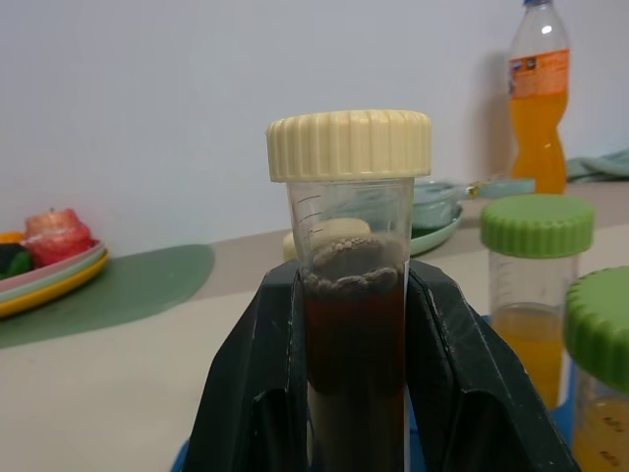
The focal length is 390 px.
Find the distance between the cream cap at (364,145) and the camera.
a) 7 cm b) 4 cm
a) 7 cm
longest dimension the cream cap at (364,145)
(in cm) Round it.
3 cm.
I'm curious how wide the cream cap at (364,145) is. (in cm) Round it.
1 cm.
